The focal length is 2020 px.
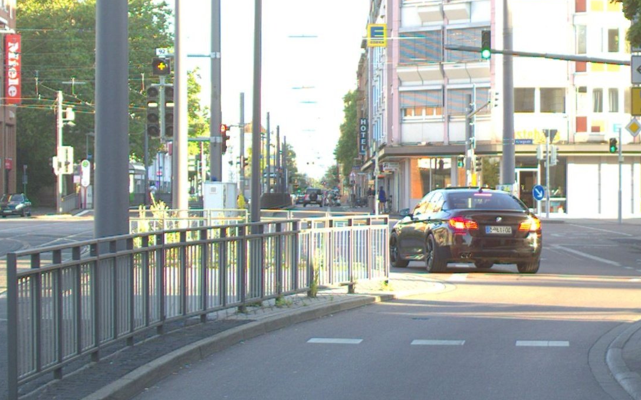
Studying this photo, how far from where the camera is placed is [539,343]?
19.5m

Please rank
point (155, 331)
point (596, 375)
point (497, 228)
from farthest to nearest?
point (497, 228), point (155, 331), point (596, 375)

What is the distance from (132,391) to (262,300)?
774cm

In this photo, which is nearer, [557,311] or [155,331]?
[155,331]

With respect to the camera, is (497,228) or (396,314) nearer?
(396,314)

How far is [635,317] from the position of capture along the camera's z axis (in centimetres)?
2309

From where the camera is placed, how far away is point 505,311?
937 inches

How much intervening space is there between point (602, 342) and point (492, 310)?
4.71 m

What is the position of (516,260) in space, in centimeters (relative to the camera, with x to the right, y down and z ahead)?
(329, 100, 3382)

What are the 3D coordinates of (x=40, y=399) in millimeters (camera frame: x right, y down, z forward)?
(-1840, 1310, 13365)

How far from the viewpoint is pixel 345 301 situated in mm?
23619

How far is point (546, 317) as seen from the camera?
904 inches

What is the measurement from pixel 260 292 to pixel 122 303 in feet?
17.7

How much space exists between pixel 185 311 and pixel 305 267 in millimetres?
4477

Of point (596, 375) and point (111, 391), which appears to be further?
point (596, 375)

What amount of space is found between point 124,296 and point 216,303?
11.8 ft

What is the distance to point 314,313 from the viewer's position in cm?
2189

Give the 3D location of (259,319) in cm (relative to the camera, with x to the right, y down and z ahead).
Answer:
(-63, 123, 2092)

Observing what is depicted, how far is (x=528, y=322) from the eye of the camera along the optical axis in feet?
73.2

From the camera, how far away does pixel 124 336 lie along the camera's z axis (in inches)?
641

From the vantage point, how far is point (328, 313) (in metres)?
22.3

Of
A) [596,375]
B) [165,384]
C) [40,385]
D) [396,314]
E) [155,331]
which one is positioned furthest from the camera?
[396,314]

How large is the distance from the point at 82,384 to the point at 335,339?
19.2 feet
